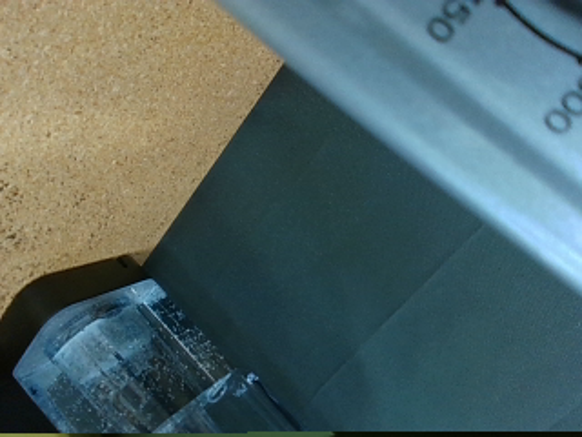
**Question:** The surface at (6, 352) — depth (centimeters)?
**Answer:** 39.8 cm.

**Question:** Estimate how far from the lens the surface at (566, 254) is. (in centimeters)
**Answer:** 5.9 cm.

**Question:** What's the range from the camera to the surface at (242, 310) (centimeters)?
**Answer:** 47.8 cm.

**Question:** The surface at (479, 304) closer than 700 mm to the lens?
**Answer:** Yep.

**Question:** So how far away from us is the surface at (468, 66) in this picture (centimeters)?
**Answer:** 5.5 cm.

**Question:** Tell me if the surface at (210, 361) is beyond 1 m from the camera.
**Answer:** Nope.

